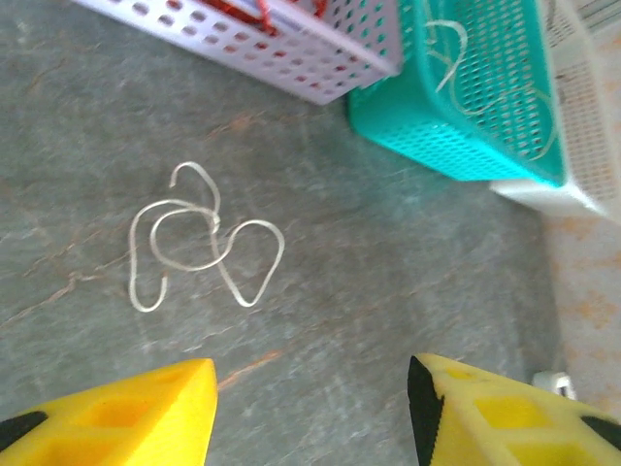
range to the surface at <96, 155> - 22 centimeters.
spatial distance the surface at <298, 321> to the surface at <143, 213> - 13 centimeters.
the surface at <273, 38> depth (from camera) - 25 centimeters.
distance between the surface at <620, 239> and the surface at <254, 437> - 64 centimeters.
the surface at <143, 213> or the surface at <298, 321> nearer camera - The surface at <143, 213>.
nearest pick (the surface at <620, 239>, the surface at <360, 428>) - The surface at <360, 428>.
